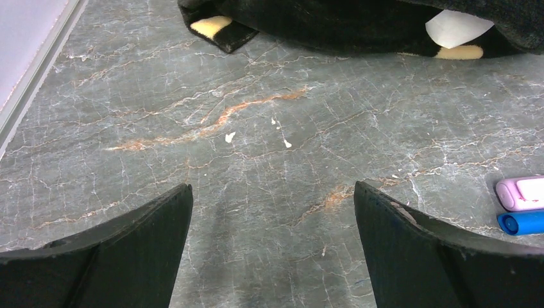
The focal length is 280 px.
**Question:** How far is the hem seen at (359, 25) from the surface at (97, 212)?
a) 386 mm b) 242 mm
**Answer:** b)

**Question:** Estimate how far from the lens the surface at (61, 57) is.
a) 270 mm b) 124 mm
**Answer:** a)

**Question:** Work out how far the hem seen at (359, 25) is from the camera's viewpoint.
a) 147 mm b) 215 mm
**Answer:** b)

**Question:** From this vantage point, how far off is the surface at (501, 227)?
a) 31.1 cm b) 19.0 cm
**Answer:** b)

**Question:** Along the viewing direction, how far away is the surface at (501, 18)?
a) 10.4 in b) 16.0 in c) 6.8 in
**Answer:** c)

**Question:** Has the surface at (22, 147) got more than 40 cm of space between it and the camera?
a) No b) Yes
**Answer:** a)

